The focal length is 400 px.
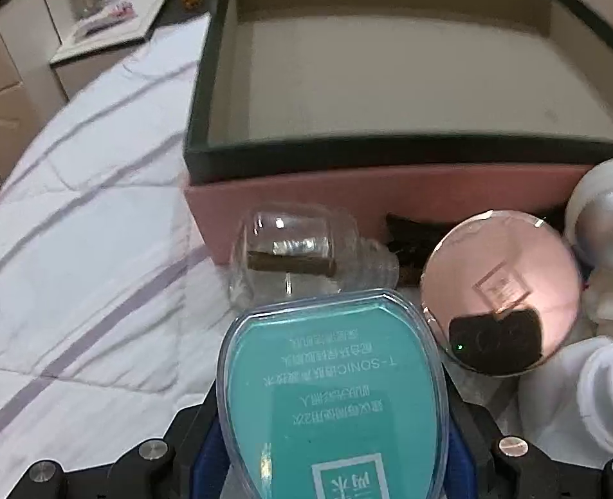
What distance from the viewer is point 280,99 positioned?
8.15 inches

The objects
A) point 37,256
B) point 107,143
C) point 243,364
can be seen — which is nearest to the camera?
point 243,364

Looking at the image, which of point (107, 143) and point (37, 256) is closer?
point (37, 256)

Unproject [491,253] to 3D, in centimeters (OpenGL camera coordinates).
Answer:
(5.2, -0.1, -10.3)

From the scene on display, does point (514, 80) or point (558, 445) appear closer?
point (558, 445)

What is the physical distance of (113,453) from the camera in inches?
4.48

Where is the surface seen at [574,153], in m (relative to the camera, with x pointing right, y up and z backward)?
(0.102, 0.038, -0.124)

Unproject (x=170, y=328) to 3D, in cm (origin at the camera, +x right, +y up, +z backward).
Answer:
(-5.1, -2.9, -14.0)

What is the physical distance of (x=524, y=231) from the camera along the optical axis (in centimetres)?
10.3

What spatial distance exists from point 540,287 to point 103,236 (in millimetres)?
172

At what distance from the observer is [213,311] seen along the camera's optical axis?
0.144 meters

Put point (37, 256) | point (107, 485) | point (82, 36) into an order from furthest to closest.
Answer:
point (82, 36), point (37, 256), point (107, 485)

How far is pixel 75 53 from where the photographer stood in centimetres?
82.7

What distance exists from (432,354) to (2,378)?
16.7 cm

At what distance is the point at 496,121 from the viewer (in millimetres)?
200

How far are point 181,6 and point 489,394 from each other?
124.1cm

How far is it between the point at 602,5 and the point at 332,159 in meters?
1.826

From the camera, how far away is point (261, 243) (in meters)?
0.130

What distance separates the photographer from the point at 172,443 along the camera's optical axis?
0.078 m

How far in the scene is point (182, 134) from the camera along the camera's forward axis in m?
0.198

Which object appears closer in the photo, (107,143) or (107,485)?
(107,485)

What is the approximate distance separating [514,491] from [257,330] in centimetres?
6.8
